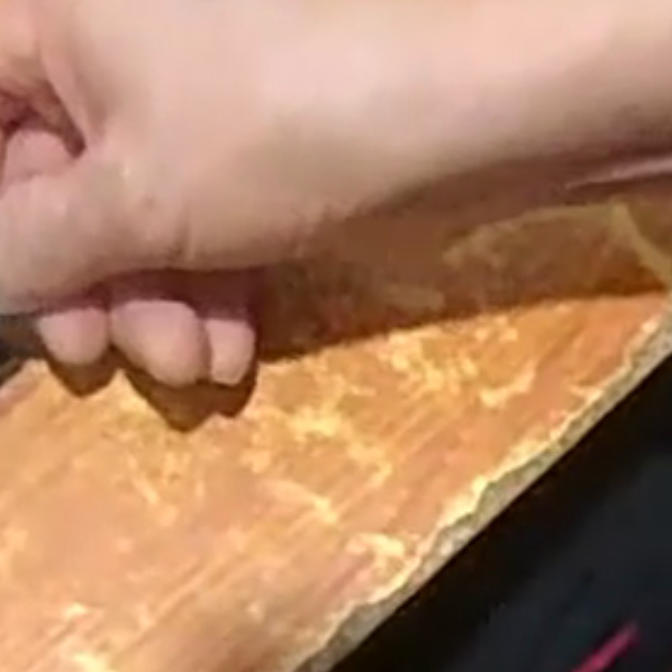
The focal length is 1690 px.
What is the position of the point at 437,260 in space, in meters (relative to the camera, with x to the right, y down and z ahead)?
(0.023, -0.017, 0.387)

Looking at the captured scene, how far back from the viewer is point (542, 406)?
0.378 metres

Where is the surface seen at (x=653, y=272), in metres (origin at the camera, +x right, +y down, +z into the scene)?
(0.072, -0.014, 0.392)

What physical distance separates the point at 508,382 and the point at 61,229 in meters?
0.108

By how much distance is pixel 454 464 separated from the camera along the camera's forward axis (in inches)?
14.56

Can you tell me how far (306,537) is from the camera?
362mm

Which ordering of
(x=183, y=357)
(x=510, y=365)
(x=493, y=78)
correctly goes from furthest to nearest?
(x=510, y=365) → (x=183, y=357) → (x=493, y=78)

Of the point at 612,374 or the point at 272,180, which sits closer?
the point at 272,180

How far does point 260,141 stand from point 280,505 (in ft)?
0.302

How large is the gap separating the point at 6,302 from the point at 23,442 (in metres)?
0.037

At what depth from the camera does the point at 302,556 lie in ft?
1.180

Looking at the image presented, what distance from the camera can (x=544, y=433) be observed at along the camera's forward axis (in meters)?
0.375

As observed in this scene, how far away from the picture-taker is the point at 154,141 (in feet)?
1.029

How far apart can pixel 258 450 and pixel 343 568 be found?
33mm

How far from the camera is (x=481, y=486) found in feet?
1.209

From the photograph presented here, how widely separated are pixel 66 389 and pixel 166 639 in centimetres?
6.1

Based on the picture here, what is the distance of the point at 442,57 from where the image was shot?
0.305 meters

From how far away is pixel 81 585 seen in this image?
1.160 ft

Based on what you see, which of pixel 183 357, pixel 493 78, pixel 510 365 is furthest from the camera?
pixel 510 365

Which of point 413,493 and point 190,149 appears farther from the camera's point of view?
point 413,493

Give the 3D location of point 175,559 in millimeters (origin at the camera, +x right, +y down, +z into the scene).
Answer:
(-34, 48, 358)
